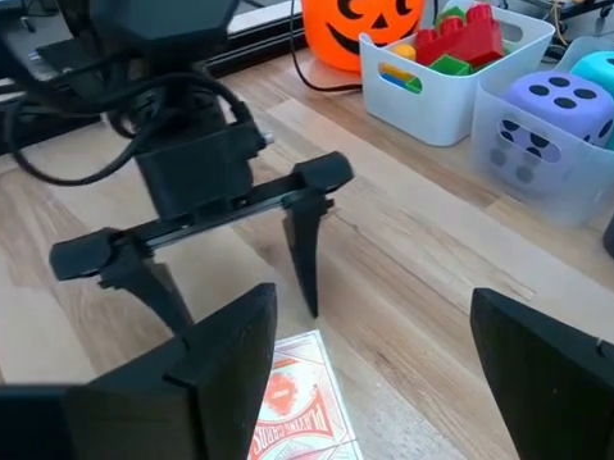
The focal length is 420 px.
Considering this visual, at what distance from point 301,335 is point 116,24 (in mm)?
201

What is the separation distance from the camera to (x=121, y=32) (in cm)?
18.3

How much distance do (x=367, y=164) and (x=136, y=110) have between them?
23.2cm

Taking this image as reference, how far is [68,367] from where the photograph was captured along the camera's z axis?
0.903 feet

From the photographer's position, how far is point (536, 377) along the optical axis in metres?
0.074

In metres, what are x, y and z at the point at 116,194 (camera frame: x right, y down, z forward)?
(-0.174, -0.033, 0.394)

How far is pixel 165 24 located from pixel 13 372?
0.774ft

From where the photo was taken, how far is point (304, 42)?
1.978 ft

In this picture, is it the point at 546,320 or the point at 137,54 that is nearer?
the point at 546,320

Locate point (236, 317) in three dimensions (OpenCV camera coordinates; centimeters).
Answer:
(-1.4, 1.7, 8.5)

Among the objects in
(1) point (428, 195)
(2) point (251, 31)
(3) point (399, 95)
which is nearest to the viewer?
(1) point (428, 195)

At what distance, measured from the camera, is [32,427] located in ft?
0.122

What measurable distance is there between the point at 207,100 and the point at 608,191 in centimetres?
30.1

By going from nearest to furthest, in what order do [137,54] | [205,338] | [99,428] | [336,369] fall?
[99,428]
[205,338]
[137,54]
[336,369]

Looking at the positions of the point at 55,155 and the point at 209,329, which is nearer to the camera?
the point at 209,329

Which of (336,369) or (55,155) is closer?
(336,369)

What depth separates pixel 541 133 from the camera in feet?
1.026

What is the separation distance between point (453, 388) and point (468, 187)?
0.655 ft

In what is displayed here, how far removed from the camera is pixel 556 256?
0.317 m

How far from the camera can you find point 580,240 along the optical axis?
0.328 m

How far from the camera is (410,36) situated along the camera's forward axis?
48.8 cm

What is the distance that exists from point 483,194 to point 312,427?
0.835ft

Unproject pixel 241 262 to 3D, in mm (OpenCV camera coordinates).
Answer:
(-50, 25, 331)
